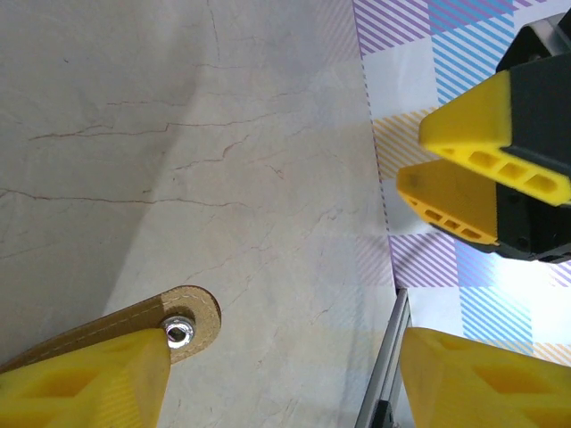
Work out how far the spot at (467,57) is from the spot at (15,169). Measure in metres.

Approximately 0.496 metres

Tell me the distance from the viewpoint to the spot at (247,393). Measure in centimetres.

Approximately 16.6 centimetres

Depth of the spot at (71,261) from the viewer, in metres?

Approximately 0.098 metres

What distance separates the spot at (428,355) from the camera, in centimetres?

Approximately 7.7 centimetres

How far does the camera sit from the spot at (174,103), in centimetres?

Approximately 13.9 centimetres

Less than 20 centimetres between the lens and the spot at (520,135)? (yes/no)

Yes

